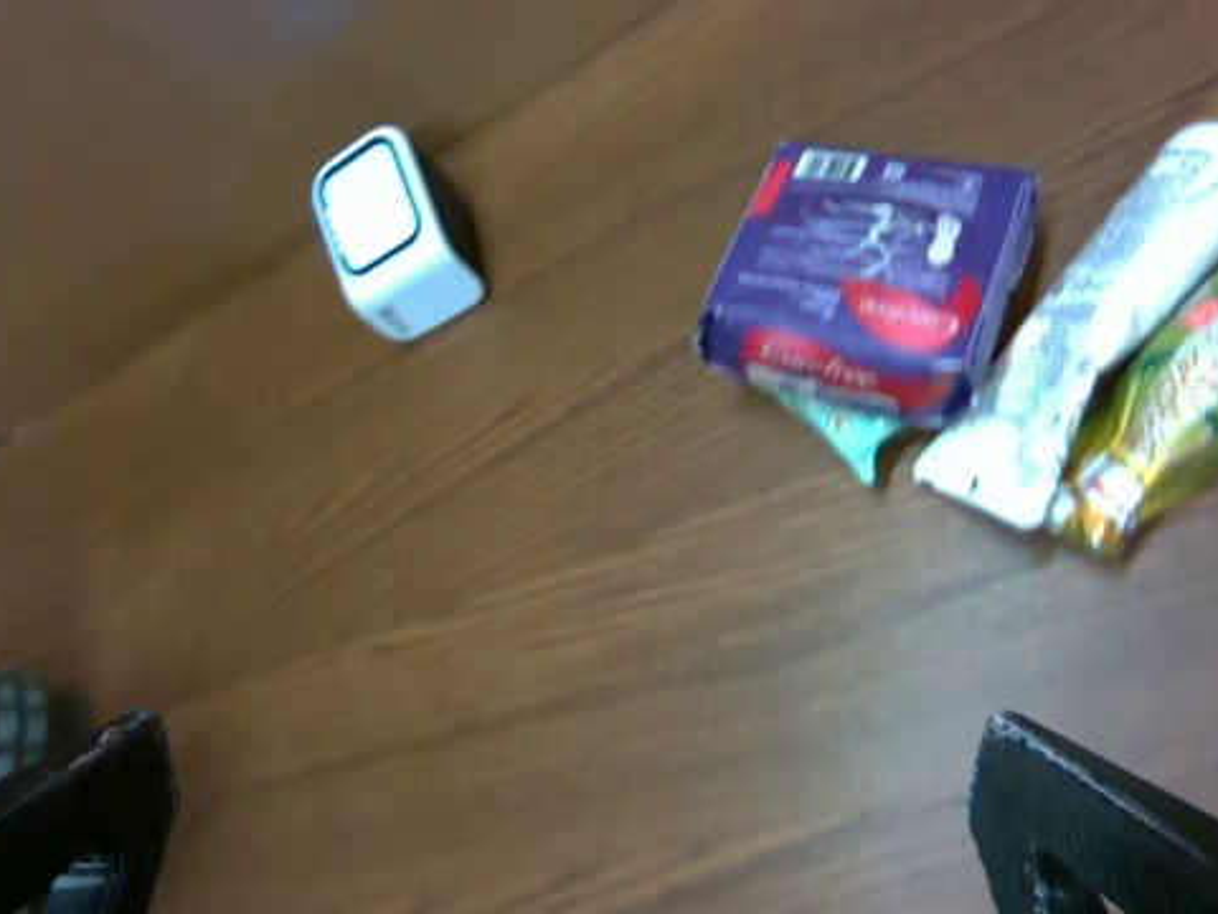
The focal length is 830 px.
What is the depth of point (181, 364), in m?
0.80
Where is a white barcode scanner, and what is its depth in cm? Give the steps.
Pixel: (392, 217)
Edge pixels: (353, 146), (441, 324)
Apparent span = √((441 - 353)² + (324 - 146)²) = 199 px
Actual span ≈ 13.9 cm
Depth = focal length · actual span / apparent span = 830 · 13.9 / 199 = 58.0 cm
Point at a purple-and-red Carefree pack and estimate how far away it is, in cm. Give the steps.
Pixel: (876, 252)
Edge pixels: (736, 236), (1004, 305)
Apparent span = √((1004 - 736)² + (305 - 236)²) = 277 px
Actual span ≈ 12.5 cm
Depth = focal length · actual span / apparent span = 830 · 12.5 / 277 = 37.5 cm
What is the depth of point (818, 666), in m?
0.41
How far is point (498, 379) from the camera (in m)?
0.57
